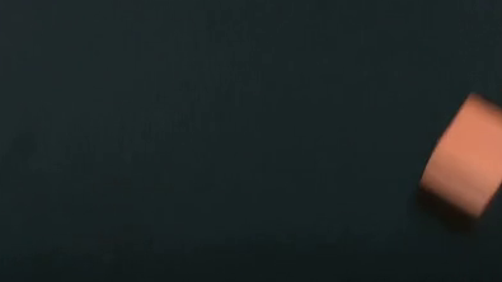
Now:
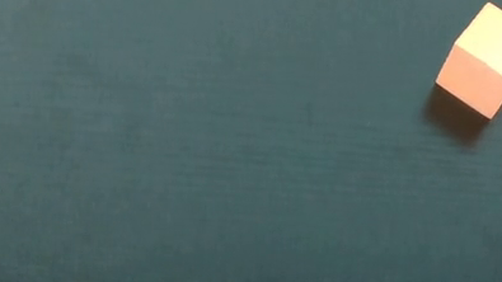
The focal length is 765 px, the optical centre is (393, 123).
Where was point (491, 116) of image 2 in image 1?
[478, 215]
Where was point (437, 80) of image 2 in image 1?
[420, 184]
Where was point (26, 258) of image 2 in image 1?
out of view
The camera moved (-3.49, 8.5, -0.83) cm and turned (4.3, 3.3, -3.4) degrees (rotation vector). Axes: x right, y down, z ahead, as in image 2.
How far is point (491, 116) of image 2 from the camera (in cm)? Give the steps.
Same point in image 1: (478, 215)
Lens distortion: small
Without the rotation = (478, 215) rotated by (-4.3, -3.3, 3.4) degrees = (427, 277)
Parallax in y = 277 − 116 = 161 px
Pixels from centre = 277 − 123 = 154 px
Depth = (focal length × move down − pixels from centre × move ahead) ÷ parallax = (765 × 8.5 − 154 × (-0.83)) ÷ 161 = (6502.5 − (-127.82)) ÷ 161 = 6630.32 ÷ 161 = 41.2 cm
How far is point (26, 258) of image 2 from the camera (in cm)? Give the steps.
Same point in image 1: out of view, so can't triangulate
Estimated depth ≈ 32.4 cm
